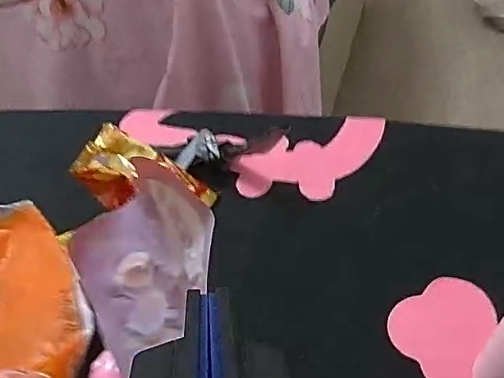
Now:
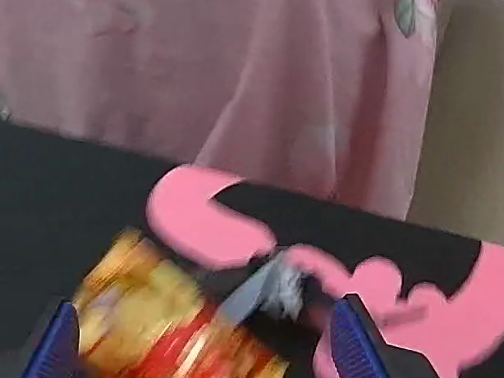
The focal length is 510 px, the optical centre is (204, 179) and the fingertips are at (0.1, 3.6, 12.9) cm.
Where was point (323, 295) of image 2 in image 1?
[236, 153]
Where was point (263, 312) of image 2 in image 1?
[199, 158]
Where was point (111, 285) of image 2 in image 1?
[102, 151]
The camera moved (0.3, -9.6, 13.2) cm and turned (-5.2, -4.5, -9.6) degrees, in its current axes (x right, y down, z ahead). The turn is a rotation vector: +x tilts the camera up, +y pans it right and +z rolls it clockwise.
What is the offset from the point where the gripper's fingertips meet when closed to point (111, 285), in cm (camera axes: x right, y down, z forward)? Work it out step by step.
Same point in image 1: (102, 151)
Lens distortion: small
With the camera's turn undone = (102, 151) rotated by (5.2, 4.5, 9.6) degrees = (152, 92)
Parallax in y = 92 - 285 = -193 px
Pixels from centre = 92 - 179 = -87 px
Depth = (focal length * move down - pixels from centre * move ahead) / parallax = (510 * (-9.6) - (-87) * 13.2) / (-193) = (-4896 - (-1148.4)) / (-193) = -3747.6 / (-193) = 19.4 cm
Right of the camera ≈ -3.7 cm
Down from the camera ≈ 4.2 cm
Offset = (right, down, depth) - fingertips = (-3.7, 4.2, 19.4) - (0.1, 3.6, 12.9) = (-3.8, 0.6, 6.5) cm
Would closing now pinch that exact spot? no
